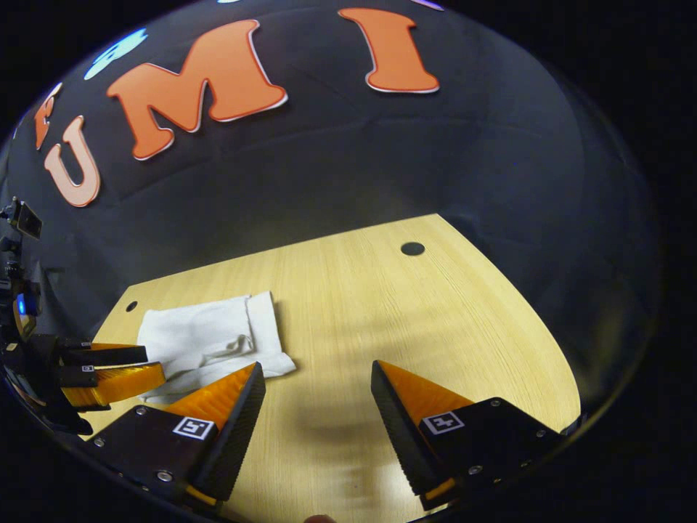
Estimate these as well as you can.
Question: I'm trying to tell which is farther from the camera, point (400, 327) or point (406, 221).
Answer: Point (406, 221).

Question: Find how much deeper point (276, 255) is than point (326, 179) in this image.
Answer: 101 mm.

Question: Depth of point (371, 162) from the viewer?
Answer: 464 mm.

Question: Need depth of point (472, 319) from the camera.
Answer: 328 mm.

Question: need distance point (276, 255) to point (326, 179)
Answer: 256 mm.

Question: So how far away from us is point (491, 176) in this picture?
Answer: 464 mm.

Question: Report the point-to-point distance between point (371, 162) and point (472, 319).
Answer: 399 mm.

